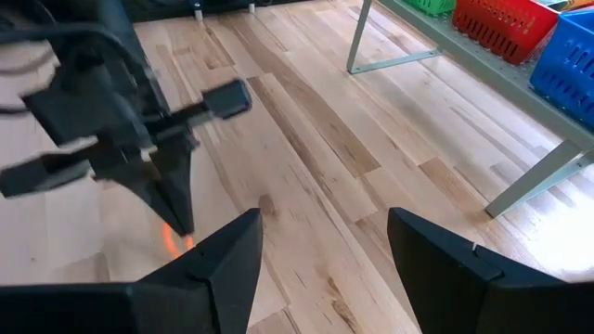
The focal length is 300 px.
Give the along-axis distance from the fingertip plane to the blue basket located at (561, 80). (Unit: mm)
160 mm
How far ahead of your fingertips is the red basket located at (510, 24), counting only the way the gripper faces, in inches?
8.5 in
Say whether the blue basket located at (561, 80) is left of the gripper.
No
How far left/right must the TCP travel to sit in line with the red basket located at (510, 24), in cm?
18.5 cm to the right
